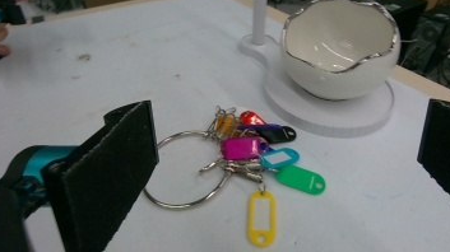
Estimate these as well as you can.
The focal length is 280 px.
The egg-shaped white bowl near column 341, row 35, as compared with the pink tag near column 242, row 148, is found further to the right in the image.
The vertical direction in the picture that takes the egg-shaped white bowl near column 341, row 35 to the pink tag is down.
